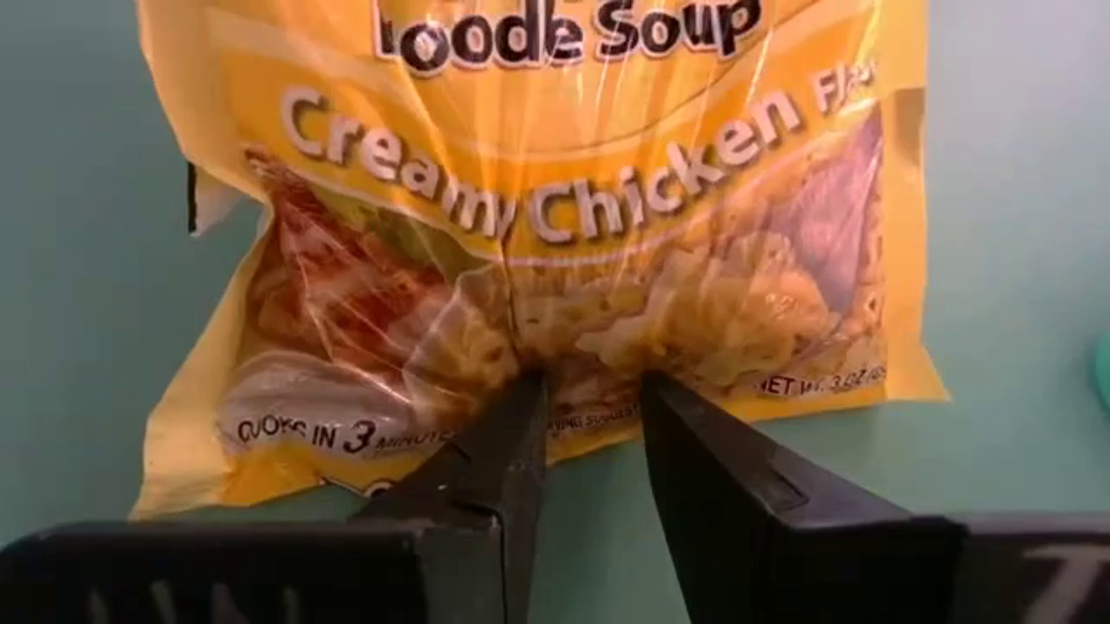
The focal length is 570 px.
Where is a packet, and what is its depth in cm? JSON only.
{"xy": [587, 189], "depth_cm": 9.5}
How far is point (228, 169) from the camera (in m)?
0.091
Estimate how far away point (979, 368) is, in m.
0.115
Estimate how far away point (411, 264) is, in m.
0.097
